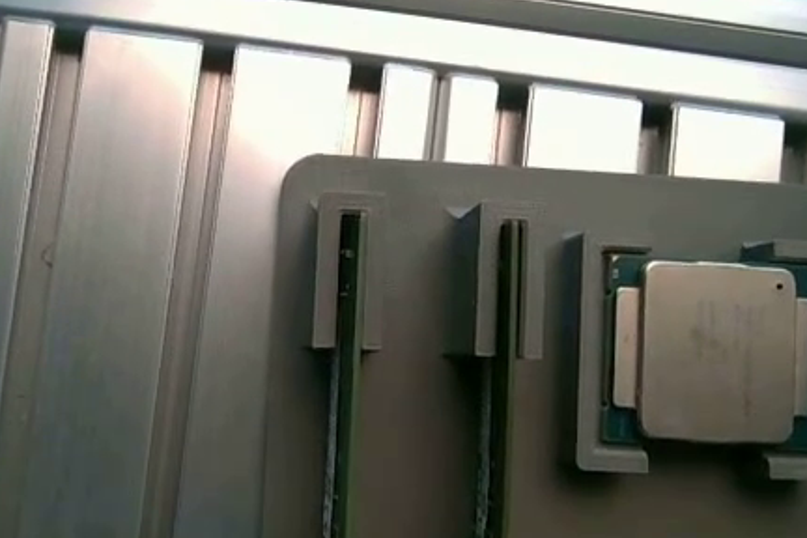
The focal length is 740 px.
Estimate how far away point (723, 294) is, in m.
0.174
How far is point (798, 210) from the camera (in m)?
0.191
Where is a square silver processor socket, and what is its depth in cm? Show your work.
Pixel: (716, 322)
Edges: (715, 441), (720, 264)
Apparent span = sqrt((720 - 715)^2 + (441 - 264)^2) = 177 px
Physical span ≈ 4.2 cm
Distance from the camera = focal length * physical span / apparent span = 740 * 4.2 / 177 = 17.6 cm
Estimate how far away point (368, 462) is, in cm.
18.4
